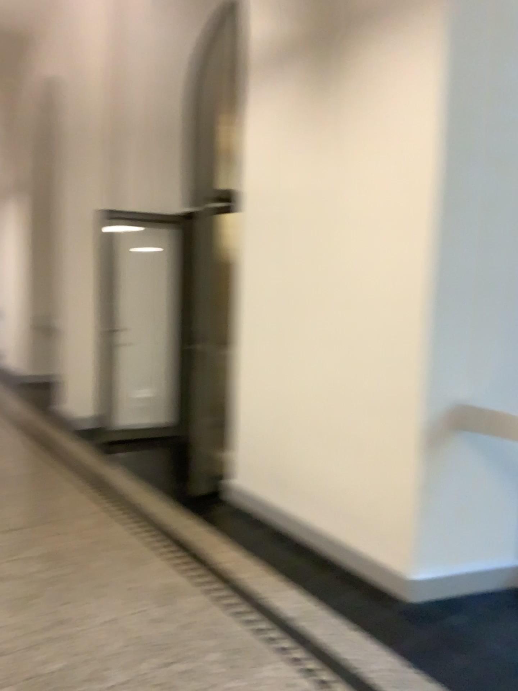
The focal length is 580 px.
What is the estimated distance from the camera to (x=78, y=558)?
9.99 ft

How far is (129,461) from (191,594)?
2.10 meters

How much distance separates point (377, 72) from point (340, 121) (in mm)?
307

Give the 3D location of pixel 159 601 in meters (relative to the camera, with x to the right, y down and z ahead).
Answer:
(-0.46, 1.19, 2.65)

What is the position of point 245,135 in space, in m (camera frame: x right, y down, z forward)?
(-0.09, -1.34, 3.72)

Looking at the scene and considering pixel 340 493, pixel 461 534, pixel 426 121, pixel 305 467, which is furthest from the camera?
pixel 305 467

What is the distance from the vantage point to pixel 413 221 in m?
2.68

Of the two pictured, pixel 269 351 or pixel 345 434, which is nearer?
pixel 345 434

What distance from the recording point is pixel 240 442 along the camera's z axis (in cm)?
387

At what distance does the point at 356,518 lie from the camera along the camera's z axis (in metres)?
3.02

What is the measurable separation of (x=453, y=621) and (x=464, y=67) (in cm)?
243

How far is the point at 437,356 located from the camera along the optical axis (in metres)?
2.65

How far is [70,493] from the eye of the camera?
3959mm

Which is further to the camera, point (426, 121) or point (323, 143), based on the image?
point (323, 143)

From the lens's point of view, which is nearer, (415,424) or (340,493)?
(415,424)

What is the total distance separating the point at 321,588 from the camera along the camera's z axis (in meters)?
2.81

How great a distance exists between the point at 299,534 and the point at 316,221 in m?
1.79

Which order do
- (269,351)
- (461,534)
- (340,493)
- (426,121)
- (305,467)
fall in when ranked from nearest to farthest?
(426,121) < (461,534) < (340,493) < (305,467) < (269,351)

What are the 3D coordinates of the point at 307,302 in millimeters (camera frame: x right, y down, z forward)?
(270, -234, 3289)

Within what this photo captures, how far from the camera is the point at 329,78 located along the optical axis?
3.08 metres

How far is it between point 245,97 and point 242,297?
1291 millimetres

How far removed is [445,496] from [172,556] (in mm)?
1463

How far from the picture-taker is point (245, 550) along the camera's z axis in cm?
321
